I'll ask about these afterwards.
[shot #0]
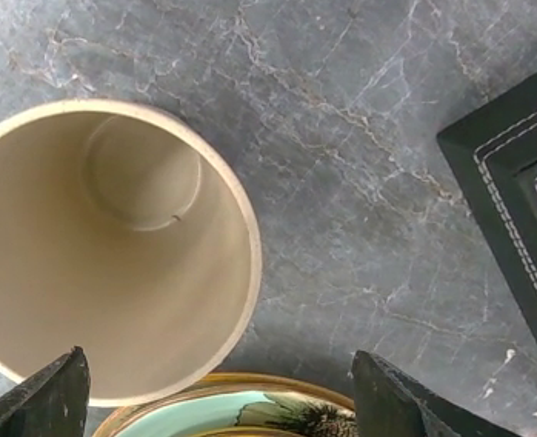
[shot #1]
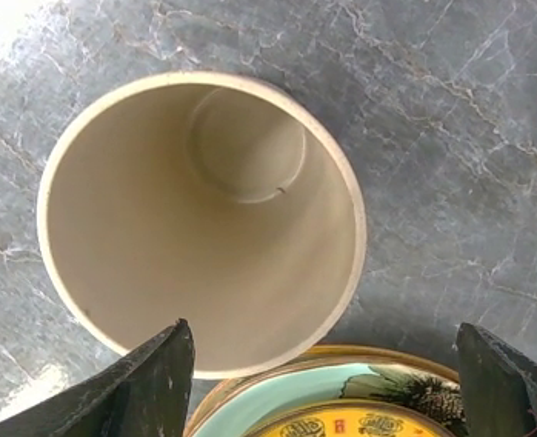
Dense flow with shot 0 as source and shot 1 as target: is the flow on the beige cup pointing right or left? right
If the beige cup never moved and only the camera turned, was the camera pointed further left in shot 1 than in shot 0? yes
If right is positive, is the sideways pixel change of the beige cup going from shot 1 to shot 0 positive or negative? negative
